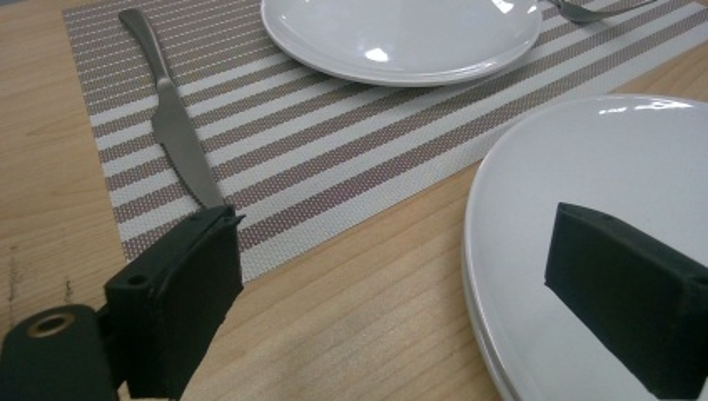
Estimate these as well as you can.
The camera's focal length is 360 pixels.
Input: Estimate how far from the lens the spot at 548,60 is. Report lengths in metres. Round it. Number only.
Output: 0.25
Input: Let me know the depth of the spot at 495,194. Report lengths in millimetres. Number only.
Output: 158
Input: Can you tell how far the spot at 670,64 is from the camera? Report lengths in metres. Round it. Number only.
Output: 0.25
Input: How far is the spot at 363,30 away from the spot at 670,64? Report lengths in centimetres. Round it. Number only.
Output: 21
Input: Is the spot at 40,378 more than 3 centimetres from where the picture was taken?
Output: yep
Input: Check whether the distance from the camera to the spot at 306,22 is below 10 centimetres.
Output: nope
